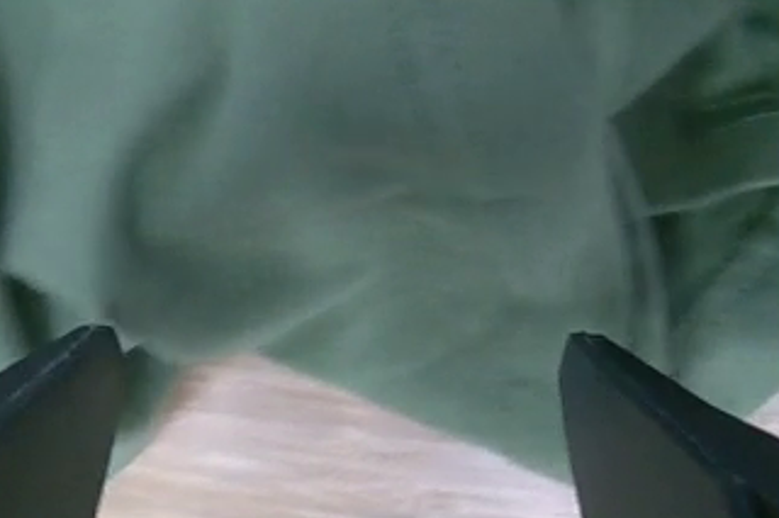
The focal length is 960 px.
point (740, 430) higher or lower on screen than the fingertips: lower
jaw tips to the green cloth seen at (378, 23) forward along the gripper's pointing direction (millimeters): 29
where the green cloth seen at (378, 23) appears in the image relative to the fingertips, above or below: above
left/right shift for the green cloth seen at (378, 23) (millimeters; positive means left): -6
